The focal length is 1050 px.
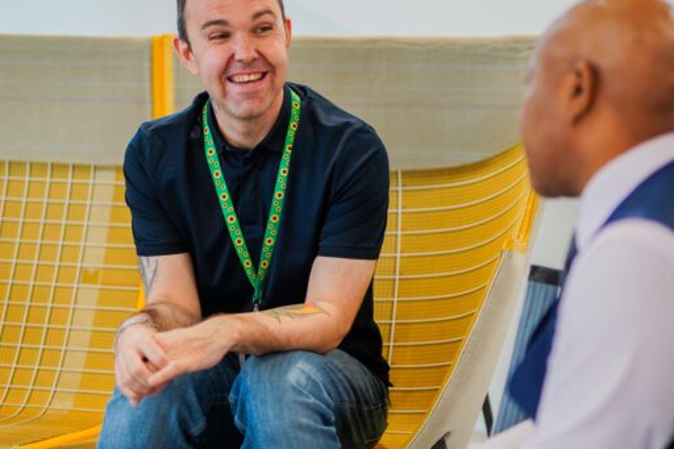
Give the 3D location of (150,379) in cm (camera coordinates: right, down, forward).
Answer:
(-27, 23, 154)

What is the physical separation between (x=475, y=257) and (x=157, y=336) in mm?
854

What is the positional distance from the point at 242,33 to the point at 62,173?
864mm

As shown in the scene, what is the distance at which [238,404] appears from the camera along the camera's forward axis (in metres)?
1.67

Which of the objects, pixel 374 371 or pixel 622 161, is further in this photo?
pixel 374 371

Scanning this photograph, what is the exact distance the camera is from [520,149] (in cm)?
224

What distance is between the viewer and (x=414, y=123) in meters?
2.32

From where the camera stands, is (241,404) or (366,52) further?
(366,52)

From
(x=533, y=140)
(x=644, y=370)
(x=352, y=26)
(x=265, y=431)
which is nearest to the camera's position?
(x=644, y=370)

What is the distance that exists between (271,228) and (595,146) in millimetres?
898

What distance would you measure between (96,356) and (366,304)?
75 cm

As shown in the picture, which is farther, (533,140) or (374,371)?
(374,371)

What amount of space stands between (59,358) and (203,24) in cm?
91

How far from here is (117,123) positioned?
244cm

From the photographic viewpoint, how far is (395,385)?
218cm

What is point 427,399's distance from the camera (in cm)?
215

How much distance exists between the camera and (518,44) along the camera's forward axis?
2239 mm

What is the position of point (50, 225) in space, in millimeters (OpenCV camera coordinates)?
(-679, 3, 2482)

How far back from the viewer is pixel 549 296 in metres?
2.62

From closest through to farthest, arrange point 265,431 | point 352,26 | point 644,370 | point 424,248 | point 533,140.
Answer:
1. point 644,370
2. point 533,140
3. point 265,431
4. point 424,248
5. point 352,26

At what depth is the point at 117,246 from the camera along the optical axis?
2446mm

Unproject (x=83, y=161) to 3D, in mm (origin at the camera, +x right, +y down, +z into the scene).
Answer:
(-599, -149, 2473)

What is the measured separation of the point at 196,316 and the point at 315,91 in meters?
0.58
